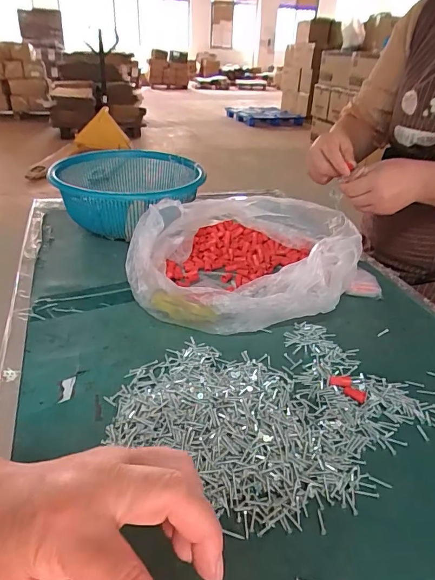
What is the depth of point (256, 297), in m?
0.600
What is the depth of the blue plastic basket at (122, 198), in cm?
83.9
